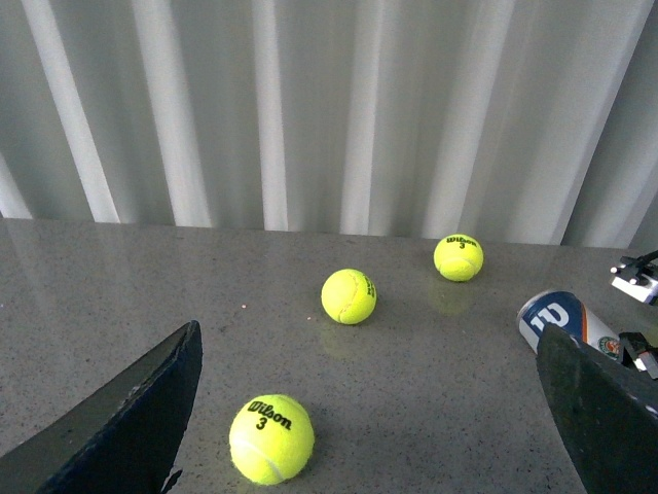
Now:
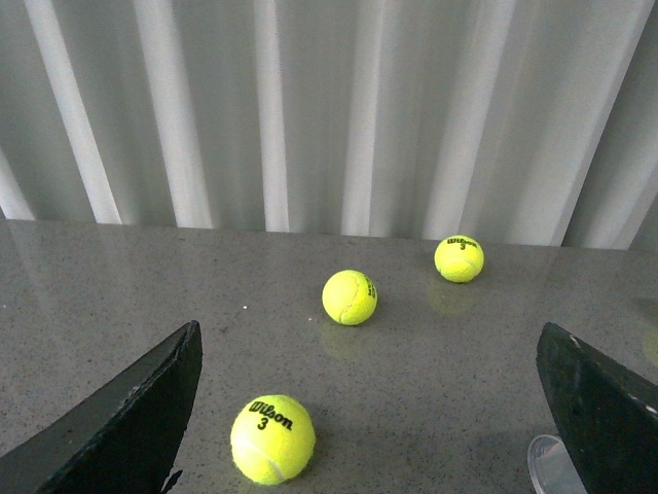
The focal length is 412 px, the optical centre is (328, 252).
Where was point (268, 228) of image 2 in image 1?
[267, 227]
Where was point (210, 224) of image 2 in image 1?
[208, 223]
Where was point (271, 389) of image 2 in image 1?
[270, 389]
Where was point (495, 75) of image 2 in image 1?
[494, 73]
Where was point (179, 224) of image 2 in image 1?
[177, 223]
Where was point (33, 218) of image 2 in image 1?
[31, 217]
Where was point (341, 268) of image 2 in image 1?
[340, 266]
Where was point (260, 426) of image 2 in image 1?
[259, 426]
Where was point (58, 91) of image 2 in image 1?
[55, 89]
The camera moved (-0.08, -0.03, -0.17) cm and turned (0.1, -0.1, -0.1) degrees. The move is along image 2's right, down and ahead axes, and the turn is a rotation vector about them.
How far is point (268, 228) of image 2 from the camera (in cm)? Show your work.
Same point in image 1: (267, 227)
Lens distortion: small
Without the rotation = (267, 227) rotated by (-0.1, 0.1, 0.1) degrees = (268, 228)
Shift in x = 268 - 268 = 0 px, too small to triangulate
Depth by eye ≈ 72.6 cm
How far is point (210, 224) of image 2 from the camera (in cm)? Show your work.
Same point in image 1: (208, 223)
Lens distortion: small
Without the rotation = (208, 223) rotated by (-0.1, 0.1, 0.1) degrees = (209, 224)
Shift in x = 209 - 210 = -1 px, too small to triangulate
Depth by eye ≈ 71.5 cm
